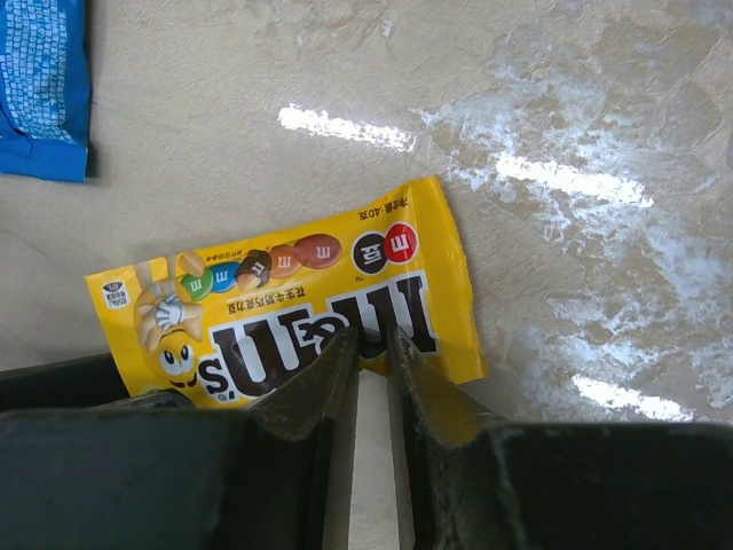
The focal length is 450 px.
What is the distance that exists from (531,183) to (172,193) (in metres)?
0.131

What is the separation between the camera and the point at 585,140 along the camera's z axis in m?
0.135

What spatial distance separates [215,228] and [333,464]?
4.74 inches

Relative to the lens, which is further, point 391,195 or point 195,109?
point 195,109

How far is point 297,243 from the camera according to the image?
14.3 cm

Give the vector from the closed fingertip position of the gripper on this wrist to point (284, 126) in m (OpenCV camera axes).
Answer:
(-0.030, -0.072, 0.008)

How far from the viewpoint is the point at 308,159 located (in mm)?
157

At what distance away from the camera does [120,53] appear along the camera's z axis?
169mm

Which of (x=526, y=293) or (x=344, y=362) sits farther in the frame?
(x=526, y=293)

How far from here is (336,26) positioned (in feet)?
0.486

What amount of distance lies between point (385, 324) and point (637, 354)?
3.11 inches

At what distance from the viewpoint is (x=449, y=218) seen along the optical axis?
142 millimetres

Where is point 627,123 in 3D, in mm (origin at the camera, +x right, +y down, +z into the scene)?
(74, -47, 131)

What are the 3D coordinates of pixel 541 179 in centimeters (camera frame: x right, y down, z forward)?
(5.1, -3.2, 13.9)

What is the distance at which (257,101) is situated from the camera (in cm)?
15.9

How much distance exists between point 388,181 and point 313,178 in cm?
2.7

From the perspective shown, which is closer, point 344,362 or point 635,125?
point 344,362

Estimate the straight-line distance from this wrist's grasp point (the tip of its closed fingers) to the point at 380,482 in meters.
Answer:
0.060

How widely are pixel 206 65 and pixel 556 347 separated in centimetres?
15.6

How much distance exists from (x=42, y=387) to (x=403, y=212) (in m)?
0.139

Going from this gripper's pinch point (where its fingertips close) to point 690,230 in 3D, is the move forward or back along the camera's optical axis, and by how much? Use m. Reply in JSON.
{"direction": "back", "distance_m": 0.018}

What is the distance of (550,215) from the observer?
0.140m

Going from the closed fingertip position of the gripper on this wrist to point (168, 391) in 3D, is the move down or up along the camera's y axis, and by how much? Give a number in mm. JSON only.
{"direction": "down", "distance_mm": 19}

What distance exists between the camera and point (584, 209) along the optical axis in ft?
0.451

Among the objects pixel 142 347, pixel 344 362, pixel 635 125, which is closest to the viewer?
pixel 344 362

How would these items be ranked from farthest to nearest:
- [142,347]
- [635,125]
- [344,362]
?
[142,347]
[635,125]
[344,362]

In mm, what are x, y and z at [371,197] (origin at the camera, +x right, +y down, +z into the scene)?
(-1, -29, 153)
